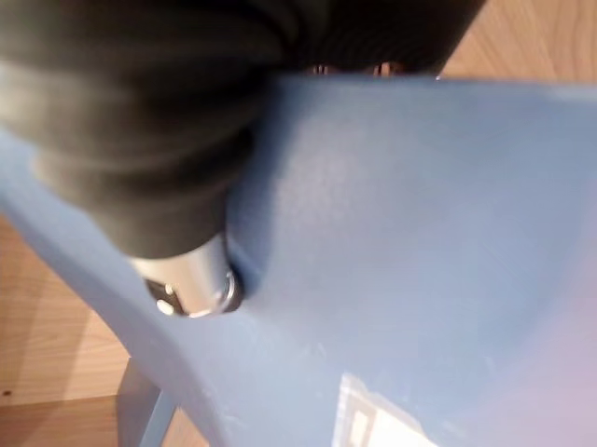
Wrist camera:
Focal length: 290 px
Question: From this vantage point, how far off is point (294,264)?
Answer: Depth: 7.6 cm.

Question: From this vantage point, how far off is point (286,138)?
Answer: Depth: 6.2 cm.

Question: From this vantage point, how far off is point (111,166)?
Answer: Depth: 5.5 cm.

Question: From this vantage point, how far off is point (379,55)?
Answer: Depth: 7.3 cm.

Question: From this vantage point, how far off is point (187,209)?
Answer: Depth: 6.6 cm.

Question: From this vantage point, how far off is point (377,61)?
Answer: Depth: 7.4 cm.

